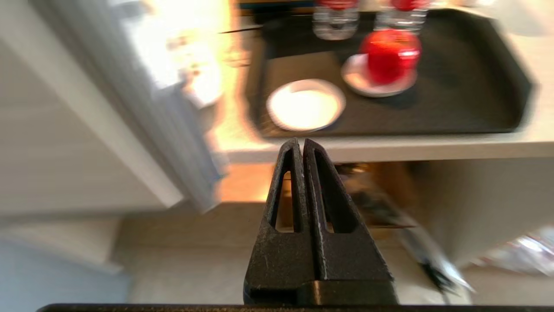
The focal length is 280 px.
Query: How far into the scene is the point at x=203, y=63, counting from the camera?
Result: 0.490 m
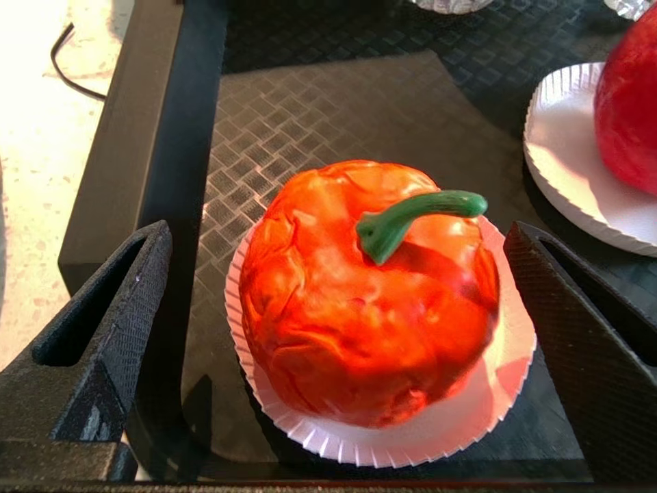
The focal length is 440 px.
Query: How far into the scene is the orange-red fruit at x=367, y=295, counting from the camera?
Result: 0.103 m
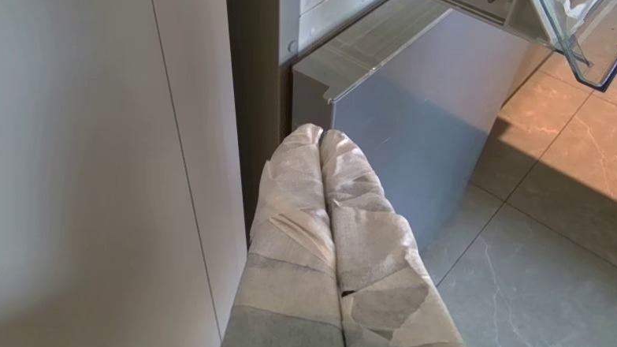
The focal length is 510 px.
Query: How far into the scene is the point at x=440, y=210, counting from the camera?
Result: 1.100 m
